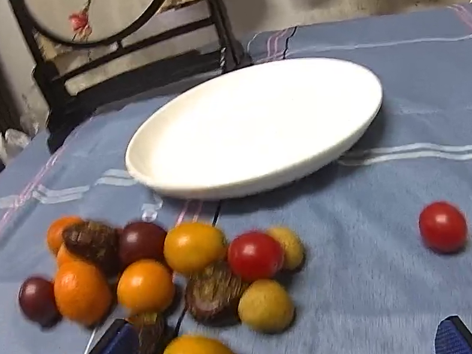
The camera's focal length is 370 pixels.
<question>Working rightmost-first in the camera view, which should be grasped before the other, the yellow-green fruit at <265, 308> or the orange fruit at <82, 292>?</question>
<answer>the yellow-green fruit</answer>
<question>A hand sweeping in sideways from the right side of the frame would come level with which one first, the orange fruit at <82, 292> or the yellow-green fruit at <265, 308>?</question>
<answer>the yellow-green fruit</answer>
